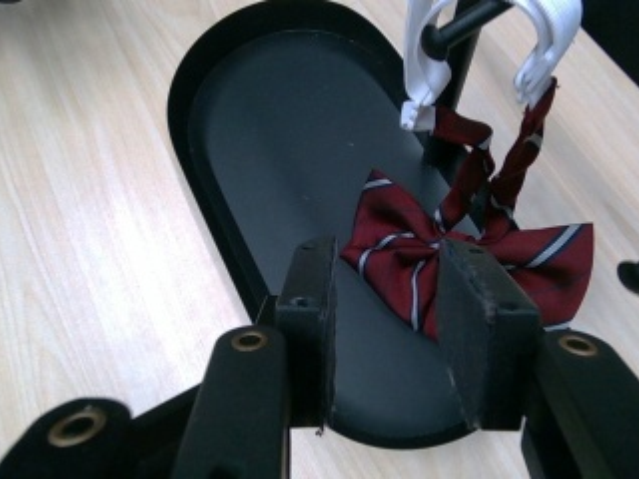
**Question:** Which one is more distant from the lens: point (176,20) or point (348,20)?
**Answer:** point (176,20)

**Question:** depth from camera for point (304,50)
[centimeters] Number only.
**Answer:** 31.8

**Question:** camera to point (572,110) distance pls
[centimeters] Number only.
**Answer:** 28.7

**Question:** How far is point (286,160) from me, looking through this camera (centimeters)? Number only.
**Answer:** 29.6

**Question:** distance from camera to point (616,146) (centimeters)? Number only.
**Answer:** 27.7

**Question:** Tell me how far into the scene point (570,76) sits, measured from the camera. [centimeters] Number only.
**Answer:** 29.4

